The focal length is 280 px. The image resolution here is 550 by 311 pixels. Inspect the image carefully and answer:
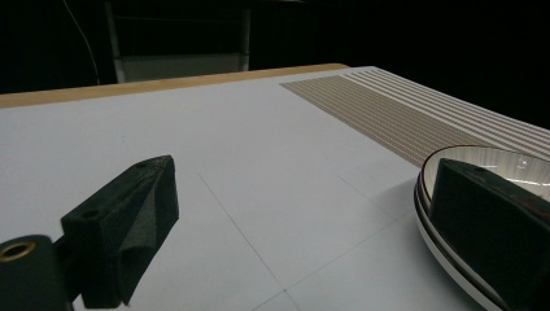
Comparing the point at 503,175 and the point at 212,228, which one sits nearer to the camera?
the point at 212,228

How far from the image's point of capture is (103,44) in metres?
1.396

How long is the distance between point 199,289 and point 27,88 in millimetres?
1670

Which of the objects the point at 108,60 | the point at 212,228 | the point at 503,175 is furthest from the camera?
the point at 108,60

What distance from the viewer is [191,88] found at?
437mm

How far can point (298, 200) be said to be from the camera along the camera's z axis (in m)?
0.250

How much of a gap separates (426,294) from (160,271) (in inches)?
6.86

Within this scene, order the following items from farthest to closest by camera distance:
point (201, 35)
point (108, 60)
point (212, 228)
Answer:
point (201, 35) → point (108, 60) → point (212, 228)

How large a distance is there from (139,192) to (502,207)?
8.9 centimetres

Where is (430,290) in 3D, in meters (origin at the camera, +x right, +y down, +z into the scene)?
(0.104, 0.091, 0.188)

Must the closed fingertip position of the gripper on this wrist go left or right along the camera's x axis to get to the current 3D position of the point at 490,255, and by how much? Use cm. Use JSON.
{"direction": "right", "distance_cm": 4.5}

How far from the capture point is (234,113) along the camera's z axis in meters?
0.381

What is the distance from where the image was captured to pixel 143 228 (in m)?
0.073

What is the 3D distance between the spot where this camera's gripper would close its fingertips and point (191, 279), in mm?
113

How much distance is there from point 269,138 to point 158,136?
0.406 feet

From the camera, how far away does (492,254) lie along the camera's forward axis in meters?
0.070

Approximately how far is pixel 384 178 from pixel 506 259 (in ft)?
0.766

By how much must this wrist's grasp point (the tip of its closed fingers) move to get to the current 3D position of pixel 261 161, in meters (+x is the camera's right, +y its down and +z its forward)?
(-0.024, -0.002, 0.180)

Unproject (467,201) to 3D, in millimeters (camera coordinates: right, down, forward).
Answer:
(52, 12, 76)

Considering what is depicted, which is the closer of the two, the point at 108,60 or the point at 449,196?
the point at 449,196

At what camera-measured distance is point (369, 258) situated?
0.205 metres

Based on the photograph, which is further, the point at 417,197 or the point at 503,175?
the point at 503,175

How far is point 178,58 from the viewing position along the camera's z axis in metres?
1.588

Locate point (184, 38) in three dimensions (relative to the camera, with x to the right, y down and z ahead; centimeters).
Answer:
(-50.2, -65.5, 155.9)

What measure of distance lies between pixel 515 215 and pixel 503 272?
1.5 cm

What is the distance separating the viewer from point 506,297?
0.067 m

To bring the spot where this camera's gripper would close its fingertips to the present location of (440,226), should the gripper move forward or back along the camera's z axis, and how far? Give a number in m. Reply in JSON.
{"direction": "back", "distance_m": 0.027}
